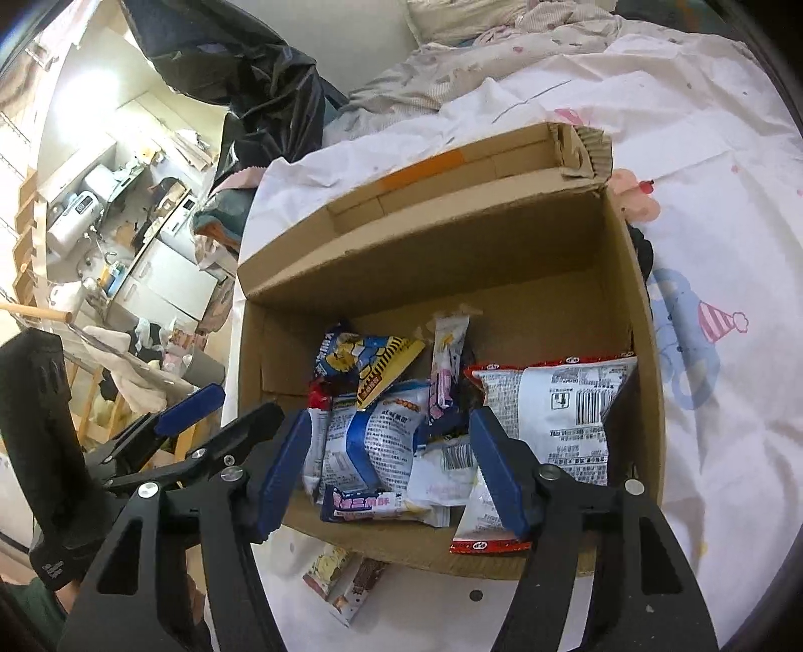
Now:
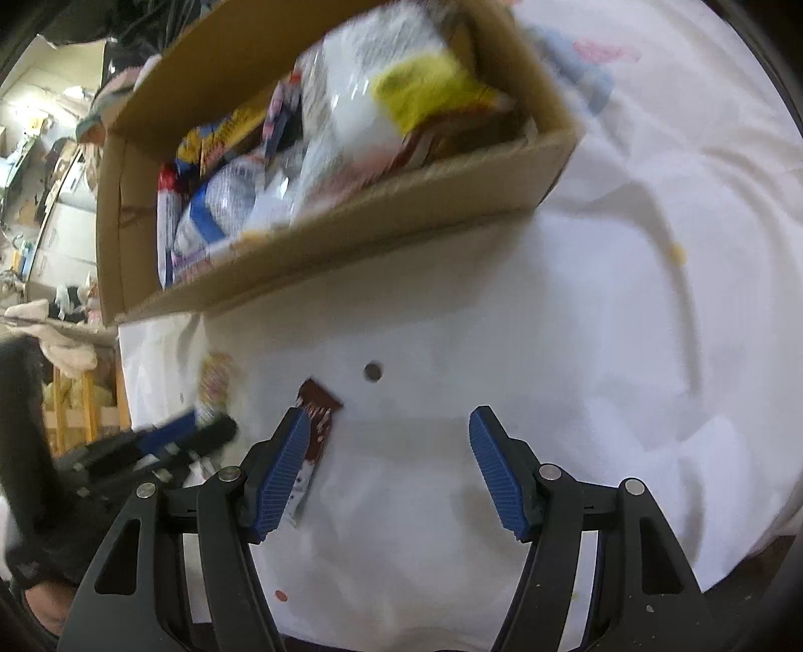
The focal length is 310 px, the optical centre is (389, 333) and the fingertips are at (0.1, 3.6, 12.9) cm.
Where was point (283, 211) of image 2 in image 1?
[444, 495]
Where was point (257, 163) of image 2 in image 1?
[412, 409]
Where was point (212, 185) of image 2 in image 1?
[370, 430]
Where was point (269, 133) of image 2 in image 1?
[437, 415]
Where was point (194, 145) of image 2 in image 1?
[346, 359]
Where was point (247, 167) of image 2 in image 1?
[403, 414]
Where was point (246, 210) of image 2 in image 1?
[403, 464]
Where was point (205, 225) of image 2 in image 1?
[360, 462]
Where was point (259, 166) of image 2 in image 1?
[414, 413]
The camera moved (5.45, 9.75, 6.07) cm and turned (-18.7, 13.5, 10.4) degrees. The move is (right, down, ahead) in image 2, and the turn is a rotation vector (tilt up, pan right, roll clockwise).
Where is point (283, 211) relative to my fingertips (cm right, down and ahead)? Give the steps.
In image 1: (444, 495)
Lens distortion: too large to triangulate
Depth by eye ≈ 14.2 cm
Right of the camera ≈ -5.4 cm
Down from the camera ≈ -6.2 cm
Offset = (right, down, depth) - fingertips = (-5.4, -6.2, 14.2) - (0.1, 3.6, 12.9) = (-5.5, -9.8, 1.3) cm
Is that point where the fingertips would close? no
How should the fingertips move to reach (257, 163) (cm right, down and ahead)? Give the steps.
In image 1: (412, 409)
Lens distortion: too large to triangulate
Depth by eye ≈ 17.1 cm
Right of the camera ≈ -8.8 cm
Down from the camera ≈ -11.4 cm
Offset = (right, down, depth) - fingertips = (-8.8, -11.4, 17.1) - (0.1, 3.6, 12.9) = (-8.9, -15.0, 4.2) cm
Is that point where the fingertips would close? no
